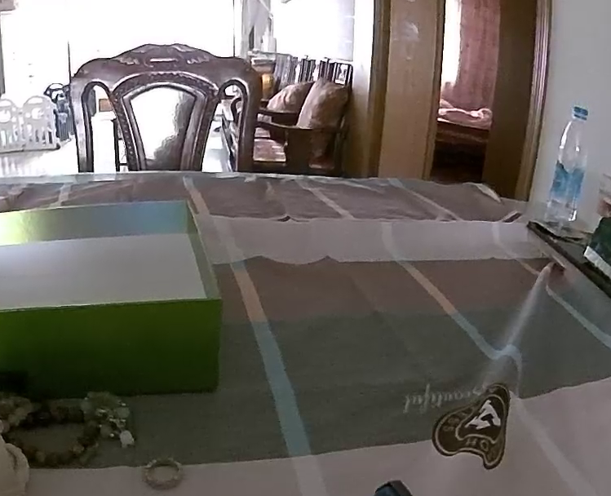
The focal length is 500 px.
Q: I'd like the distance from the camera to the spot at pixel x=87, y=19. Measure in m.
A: 5.159
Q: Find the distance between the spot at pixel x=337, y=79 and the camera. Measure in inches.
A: 117.1
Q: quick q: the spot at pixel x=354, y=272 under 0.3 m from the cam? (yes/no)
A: no
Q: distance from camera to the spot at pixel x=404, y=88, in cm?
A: 231.8
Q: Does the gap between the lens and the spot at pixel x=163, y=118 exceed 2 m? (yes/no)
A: no
